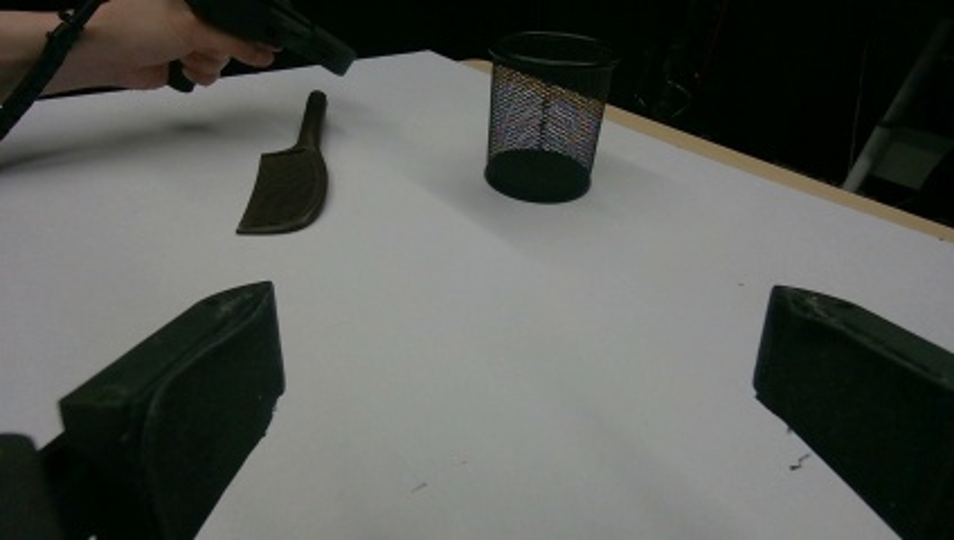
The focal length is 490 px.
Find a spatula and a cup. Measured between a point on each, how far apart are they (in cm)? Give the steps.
Spatula: pixel (286, 201), depth ≈ 32.7 cm
Cup: pixel (552, 77), depth ≈ 30.3 cm
Gap in the image plane ≈ 18.9 cm
Depth gap = 32.7 − 30.3 = 2.4 cm
Distance = √(gap in the image plane² + depth gap²) = √(18.9² + 2.4²) = 19.1 cm
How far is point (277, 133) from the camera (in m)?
0.431
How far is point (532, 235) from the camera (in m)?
0.319
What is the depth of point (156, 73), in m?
0.380
